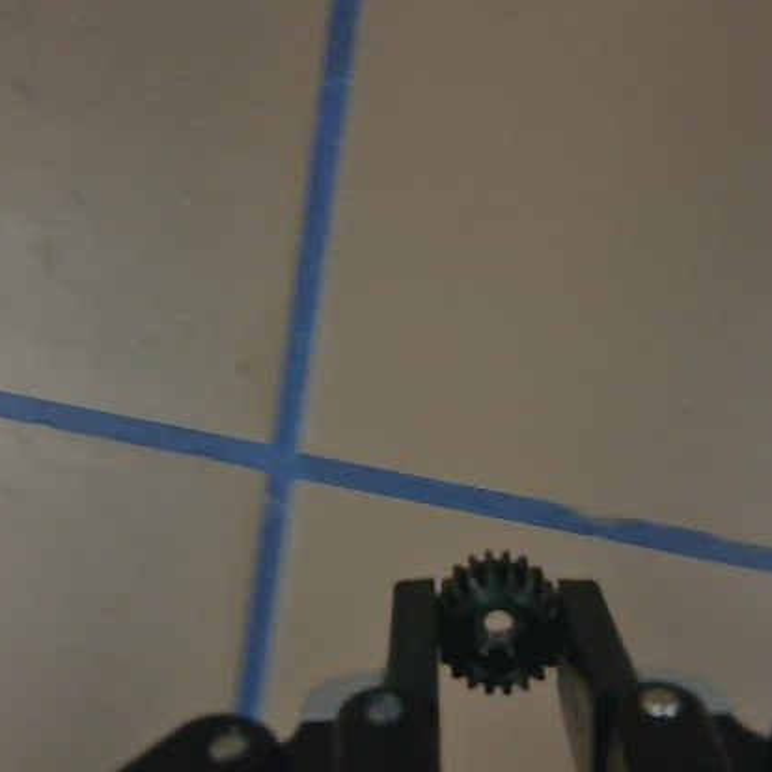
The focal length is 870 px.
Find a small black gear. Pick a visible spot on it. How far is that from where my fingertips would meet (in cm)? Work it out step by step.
Where the fingertips would meet: pixel (497, 638), depth ≈ 16.0 cm
Small black gear: pixel (496, 605), depth ≈ 14.7 cm
Forward = object depth − fingertip depth = 14.7 − 16.0 = -1.3 cm
Right of the fingertips ≈ -0.1 cm
Down from the fingertips ≈ -1.1 cm
Straight-line distance = √(forward² + right² + down²) = √((-1.3)² + (-0.1)² + (-1.1)²) = 1.7 cm
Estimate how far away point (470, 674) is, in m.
0.146
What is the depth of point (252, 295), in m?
0.310
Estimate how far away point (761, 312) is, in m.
0.301
